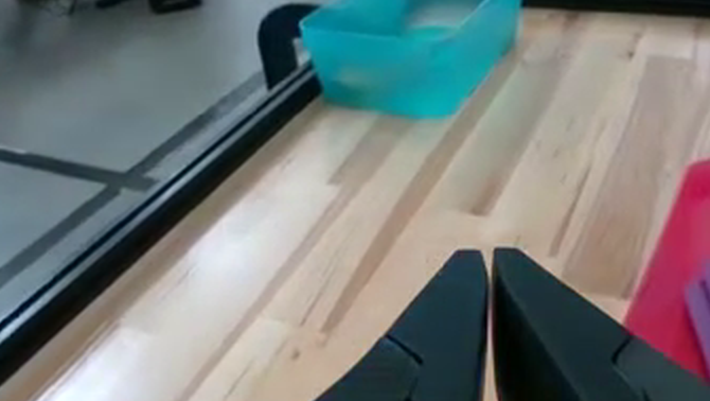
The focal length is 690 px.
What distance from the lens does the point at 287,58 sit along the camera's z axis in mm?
639

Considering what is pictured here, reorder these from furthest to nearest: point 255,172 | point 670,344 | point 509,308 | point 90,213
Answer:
point 90,213 > point 255,172 > point 670,344 > point 509,308

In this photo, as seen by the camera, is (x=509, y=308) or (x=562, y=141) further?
(x=562, y=141)

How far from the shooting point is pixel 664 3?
0.60 m

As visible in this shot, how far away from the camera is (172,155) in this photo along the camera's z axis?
2397 mm

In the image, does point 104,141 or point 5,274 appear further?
point 104,141

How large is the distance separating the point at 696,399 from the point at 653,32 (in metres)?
0.59

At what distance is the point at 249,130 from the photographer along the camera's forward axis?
50.7 cm

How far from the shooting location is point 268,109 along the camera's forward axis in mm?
528

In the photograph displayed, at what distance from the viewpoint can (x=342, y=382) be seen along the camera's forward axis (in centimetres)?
6.6

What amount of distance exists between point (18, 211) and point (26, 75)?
1.19m

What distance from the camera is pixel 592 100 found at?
49.6 centimetres

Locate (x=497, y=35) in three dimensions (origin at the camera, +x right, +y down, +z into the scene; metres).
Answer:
(0.117, -0.136, 0.549)

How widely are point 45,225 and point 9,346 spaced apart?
6.368 ft

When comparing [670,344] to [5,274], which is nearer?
[670,344]

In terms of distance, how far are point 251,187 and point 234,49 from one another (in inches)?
108.99

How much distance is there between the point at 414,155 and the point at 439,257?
4.30 inches

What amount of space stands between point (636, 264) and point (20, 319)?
1.051ft

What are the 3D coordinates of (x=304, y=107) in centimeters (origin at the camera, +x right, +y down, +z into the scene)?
(-3.9, -7.5, 55.3)

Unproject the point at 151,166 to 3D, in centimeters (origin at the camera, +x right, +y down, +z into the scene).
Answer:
(-66.7, -11.6, 236.4)

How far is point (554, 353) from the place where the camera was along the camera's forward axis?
0.228 feet

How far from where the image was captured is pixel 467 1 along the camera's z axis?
63.2 centimetres

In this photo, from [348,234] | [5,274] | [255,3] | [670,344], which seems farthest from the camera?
[255,3]
